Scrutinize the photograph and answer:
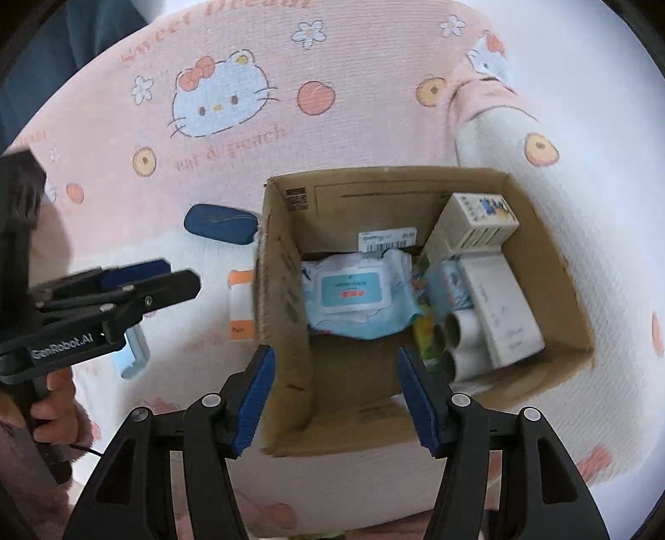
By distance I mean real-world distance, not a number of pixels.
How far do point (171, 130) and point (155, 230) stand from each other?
0.680 feet

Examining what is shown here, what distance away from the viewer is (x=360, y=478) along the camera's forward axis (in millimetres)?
226

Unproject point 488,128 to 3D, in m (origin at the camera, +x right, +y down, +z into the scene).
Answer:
(0.212, -0.194, 0.266)

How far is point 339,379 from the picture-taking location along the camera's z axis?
29.0cm

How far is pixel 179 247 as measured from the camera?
0.405 metres

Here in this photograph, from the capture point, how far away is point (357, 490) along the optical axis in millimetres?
218

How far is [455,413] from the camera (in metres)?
0.066

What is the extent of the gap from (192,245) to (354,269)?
284mm

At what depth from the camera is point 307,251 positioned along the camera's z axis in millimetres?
326

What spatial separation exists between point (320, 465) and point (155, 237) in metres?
0.487

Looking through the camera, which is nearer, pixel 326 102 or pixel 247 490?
pixel 247 490

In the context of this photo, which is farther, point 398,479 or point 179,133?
point 179,133

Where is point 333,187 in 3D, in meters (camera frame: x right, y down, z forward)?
(0.001, -0.082, 0.247)

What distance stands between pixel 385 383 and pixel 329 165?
34.9cm

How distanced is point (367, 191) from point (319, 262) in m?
0.122

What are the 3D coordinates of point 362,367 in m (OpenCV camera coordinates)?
(0.036, 0.117, 0.296)

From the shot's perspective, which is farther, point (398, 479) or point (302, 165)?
point (302, 165)

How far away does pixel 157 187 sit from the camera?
0.389m

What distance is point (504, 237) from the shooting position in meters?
0.256

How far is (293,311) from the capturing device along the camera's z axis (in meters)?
0.248

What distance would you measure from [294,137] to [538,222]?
1.226 feet
